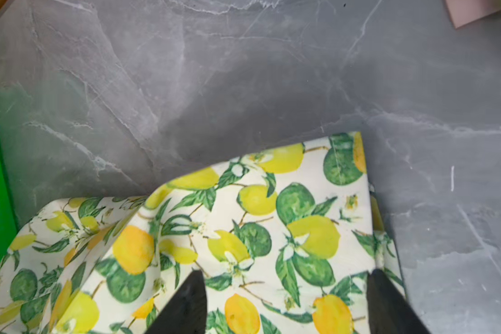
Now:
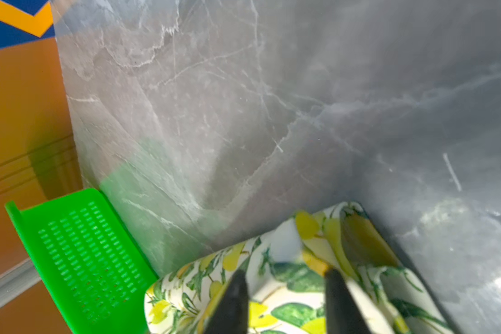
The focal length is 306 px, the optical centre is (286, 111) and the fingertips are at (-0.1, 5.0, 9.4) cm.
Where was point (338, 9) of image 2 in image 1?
[427, 60]
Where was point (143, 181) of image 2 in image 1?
[98, 111]
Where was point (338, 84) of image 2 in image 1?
[401, 102]
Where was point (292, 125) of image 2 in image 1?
[346, 116]
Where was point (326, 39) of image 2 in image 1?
[408, 73]
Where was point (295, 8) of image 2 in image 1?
[396, 45]
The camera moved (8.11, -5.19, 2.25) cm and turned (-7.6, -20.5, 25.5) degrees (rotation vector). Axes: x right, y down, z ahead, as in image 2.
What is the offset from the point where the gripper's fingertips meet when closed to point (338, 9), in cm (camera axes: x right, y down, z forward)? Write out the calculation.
In image 1: (427, 60)
Lens distortion: small
Without the rotation = (427, 60) rotated by (7.6, 20.5, -25.5) degrees = (539, -106)
Disparity in x = 539 - 338 = 201 px
Pixels from centre = 539 - 286 = 253 px
Depth = (focal length · move right - pixels from centre · move ahead) / disparity = (306 · 8.11 - 253 · 2.25) / 201 = (2481.66 - 569.25) / 201 = 1912.41 / 201 = 9.5 cm
Right of the camera ≈ 1.6 cm
Down from the camera ≈ -3.0 cm
From the fingertips = (right, down, depth) - fingertips = (1.6, -3.0, 9.5) - (-0.1, 5.0, 9.4) = (1.7, -8.0, 0.1) cm
Would the fingertips close on that exact spot? no
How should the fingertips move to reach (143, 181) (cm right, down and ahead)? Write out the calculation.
In image 1: (98, 111)
Lens distortion: small
Without the rotation = (98, 111) rotated by (7.6, 20.5, -25.5) degrees = (231, 122)
Disparity in x = 231 - 143 = 88 px
Pixels from centre = 231 - 286 = -55 px
Depth = (focal length · move right - pixels from centre · move ahead) / disparity = (306 · 8.11 - (-55) · 2.25) / 88 = (2481.66 - (-123.75)) / 88 = 2605.41 / 88 = 29.6 cm
Right of the camera ≈ -13.8 cm
Down from the camera ≈ 6.4 cm
From the fingertips = (right, down, depth) - fingertips = (-13.8, 6.4, 29.6) - (-0.1, 5.0, 9.4) = (-13.7, 1.4, 20.2) cm
Would the fingertips close on that exact spot? no
